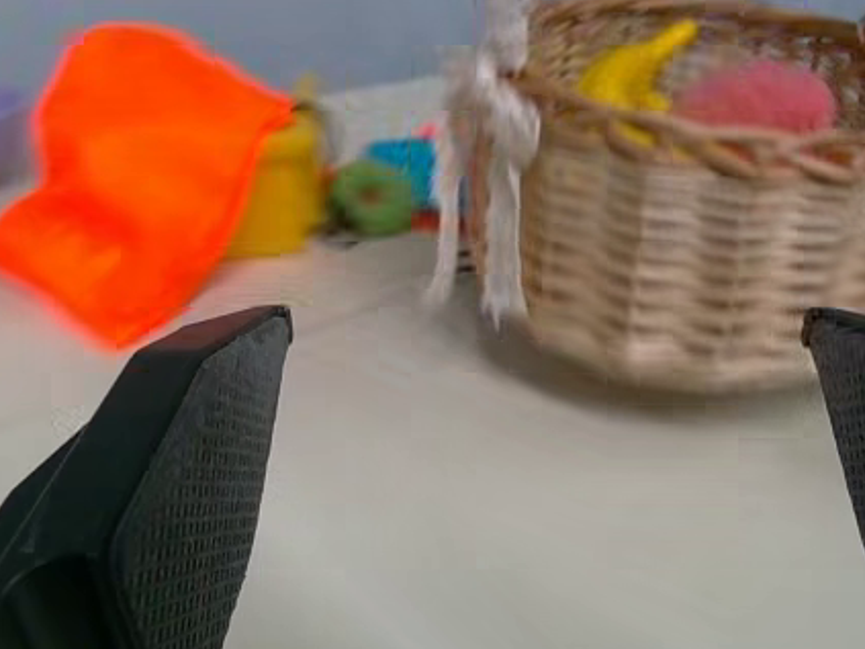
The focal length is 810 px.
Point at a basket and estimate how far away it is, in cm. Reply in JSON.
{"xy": [665, 263], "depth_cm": 26.8}
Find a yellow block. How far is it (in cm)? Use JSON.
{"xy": [283, 211], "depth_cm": 45.8}
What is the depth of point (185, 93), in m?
0.438
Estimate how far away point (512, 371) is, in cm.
34.7
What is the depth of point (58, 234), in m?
0.430
